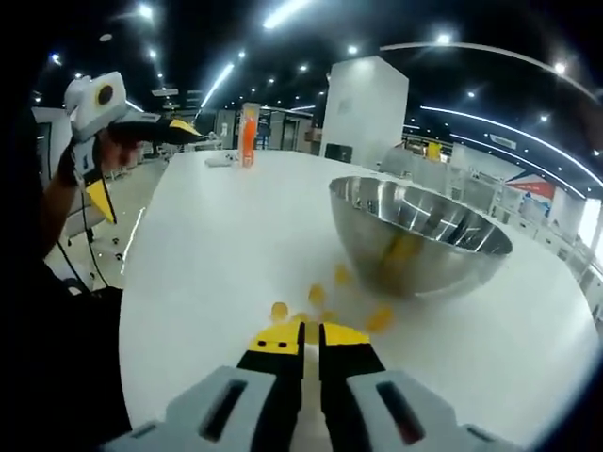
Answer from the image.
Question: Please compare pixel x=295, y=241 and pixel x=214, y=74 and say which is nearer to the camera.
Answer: Pixel x=295, y=241 sits closer.

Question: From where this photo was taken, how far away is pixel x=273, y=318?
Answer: 13.8 centimetres, roughly.

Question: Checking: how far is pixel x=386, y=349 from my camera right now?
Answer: Its depth is about 11.9 centimetres.

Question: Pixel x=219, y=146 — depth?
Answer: Looks like 484.8 centimetres.

